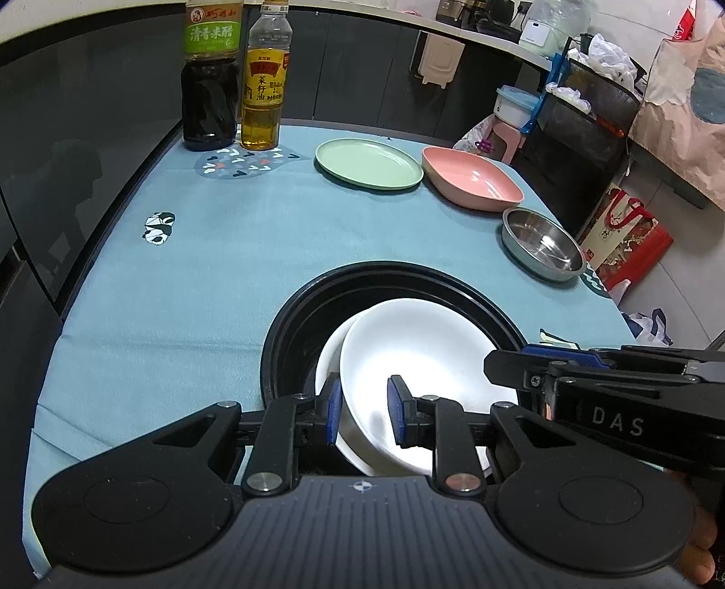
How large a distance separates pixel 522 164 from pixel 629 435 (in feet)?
4.53

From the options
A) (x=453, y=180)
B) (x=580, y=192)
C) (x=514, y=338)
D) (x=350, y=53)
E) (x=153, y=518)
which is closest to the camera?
(x=153, y=518)

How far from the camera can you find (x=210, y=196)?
340mm

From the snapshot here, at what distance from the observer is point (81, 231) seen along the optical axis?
0.36m

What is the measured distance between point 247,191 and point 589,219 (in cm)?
131.2

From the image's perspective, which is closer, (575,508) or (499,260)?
(575,508)

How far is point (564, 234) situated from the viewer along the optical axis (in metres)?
0.41

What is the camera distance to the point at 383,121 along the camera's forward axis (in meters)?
1.70

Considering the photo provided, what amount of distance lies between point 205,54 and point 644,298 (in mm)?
1356

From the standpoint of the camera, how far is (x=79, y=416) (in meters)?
0.16

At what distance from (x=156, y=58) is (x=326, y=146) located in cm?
44.8

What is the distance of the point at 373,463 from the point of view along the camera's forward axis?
0.446ft

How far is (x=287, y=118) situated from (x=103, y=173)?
4.789 ft

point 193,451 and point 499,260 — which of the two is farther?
point 499,260

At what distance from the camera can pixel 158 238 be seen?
0.931 ft

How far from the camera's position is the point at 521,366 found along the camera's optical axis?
5.75 inches

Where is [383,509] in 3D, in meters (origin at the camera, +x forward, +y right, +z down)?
(0.053, 0.004, 0.037)

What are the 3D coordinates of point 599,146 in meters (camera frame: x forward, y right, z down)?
(0.837, 0.791, -0.526)

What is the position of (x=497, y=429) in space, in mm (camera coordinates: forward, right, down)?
(88, 39, 36)

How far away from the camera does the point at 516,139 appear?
1.18 metres

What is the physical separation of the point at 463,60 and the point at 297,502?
77.65 inches

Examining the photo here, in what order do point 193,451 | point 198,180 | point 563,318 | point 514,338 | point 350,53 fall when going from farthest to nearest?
point 350,53 > point 198,180 > point 563,318 > point 514,338 > point 193,451
